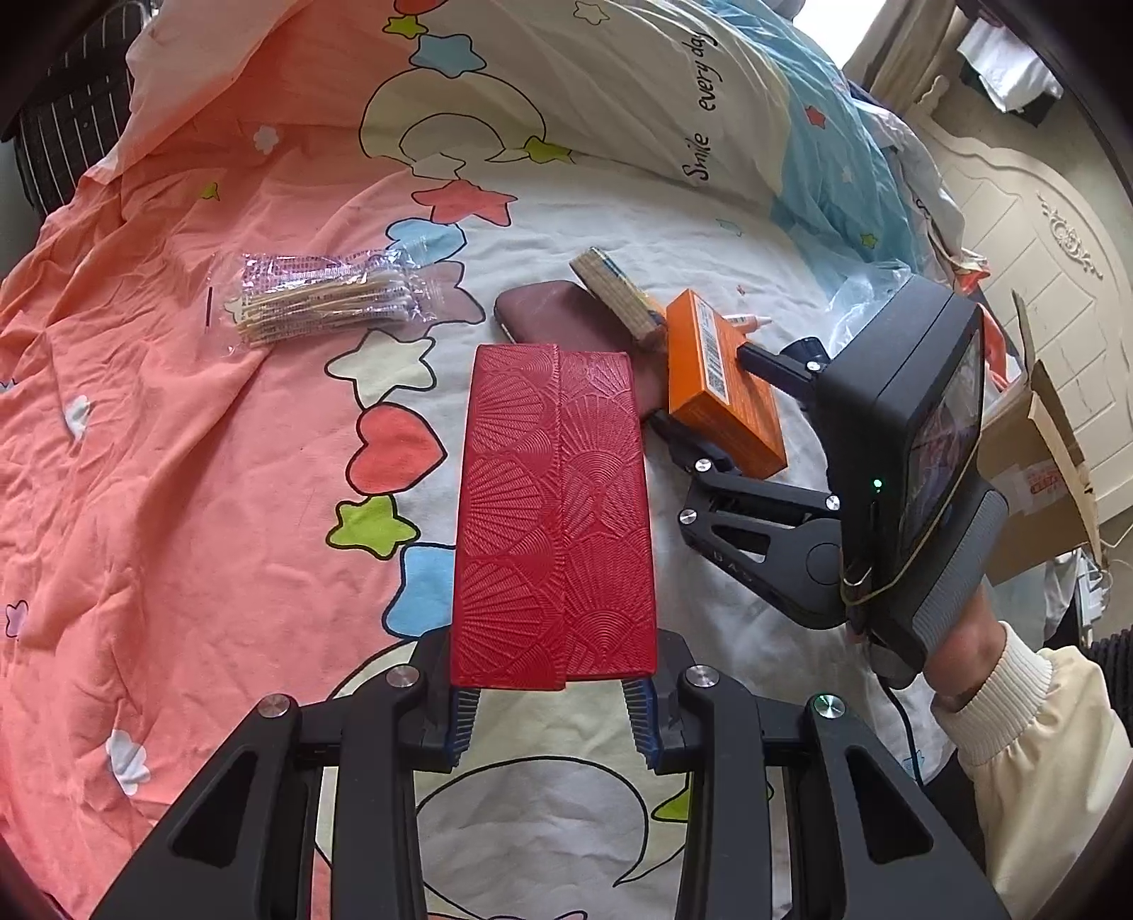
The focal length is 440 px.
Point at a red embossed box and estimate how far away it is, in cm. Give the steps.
Location: (552, 516)
Opposite edges: (458, 517), (648, 517)
Size in pixels = 648 − 458 = 190 px
True size ≈ 3.3 cm
Depth = focal length × true size ÷ size in pixels = 440 × 3.3 ÷ 190 = 7.6 cm
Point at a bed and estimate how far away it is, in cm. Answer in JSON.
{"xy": [755, 325], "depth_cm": 28.5}
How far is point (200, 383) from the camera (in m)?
0.157
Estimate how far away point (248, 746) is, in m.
0.051
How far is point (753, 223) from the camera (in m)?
0.408
